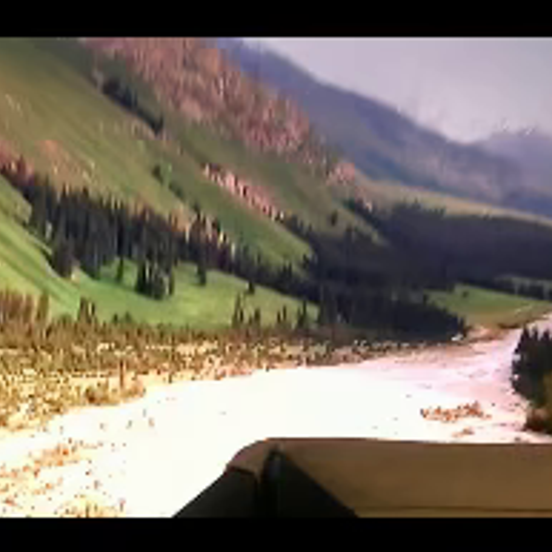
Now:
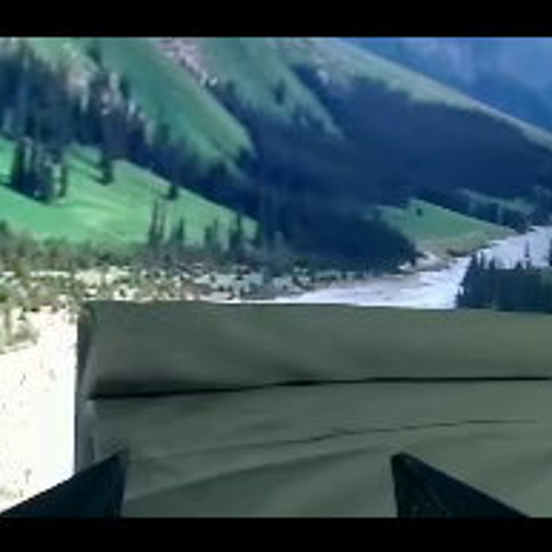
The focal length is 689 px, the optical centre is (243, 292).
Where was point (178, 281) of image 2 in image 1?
[256, 352]
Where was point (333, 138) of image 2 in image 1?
[380, 245]
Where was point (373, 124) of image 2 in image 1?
[412, 231]
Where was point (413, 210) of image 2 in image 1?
[459, 293]
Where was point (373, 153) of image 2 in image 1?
[415, 252]
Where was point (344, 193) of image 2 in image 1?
[393, 284]
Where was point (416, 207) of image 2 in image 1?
[461, 291]
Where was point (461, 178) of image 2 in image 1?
[502, 266]
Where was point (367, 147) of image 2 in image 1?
[409, 248]
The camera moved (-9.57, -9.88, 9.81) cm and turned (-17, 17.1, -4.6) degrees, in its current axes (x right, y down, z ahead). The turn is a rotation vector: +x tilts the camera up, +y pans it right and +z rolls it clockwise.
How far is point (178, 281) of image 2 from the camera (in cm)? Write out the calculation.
Match in image 1: (256, 352)
Lens distortion: small
Without the rotation = (256, 352) rotated by (17, -17.1, 4.6) degrees = (45, 134)
Parallax in y = 134 − 281 = -147 px
Pixels from centre = 134 − 292 = -158 px
Depth = (focal length × move down − pixels from centre × move ahead) / parallax = (689 × (-9.88) − (-158) × 9.81) / (-147) = (-6807.32 − (-1549.98)) / (-147) = -5257.34 / (-147) = 35.8 cm
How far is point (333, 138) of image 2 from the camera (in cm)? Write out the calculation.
Match in image 1: (380, 245)
Lens distortion: small
Without the rotation = (380, 245) rotated by (17, -17.1, 4.6) degrees = (185, 34)
Parallax in x = 185 − 333 = -148 px
Pixels from centre = 185 − 243 = -58 px
Depth = (focal length × move right − pixels from centre × move ahead) / parallax = (689 × (-9.57) − (-58) × 9.81) / (-148) = (-6593.73 − (-568.98)) / (-148) = -6024.75 / (-148) = 40.7 cm
